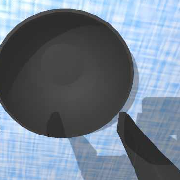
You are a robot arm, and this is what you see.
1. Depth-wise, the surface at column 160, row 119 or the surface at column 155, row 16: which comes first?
surface at column 155, row 16
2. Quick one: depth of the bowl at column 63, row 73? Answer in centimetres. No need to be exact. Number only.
27
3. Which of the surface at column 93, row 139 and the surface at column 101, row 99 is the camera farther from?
surface at column 93, row 139
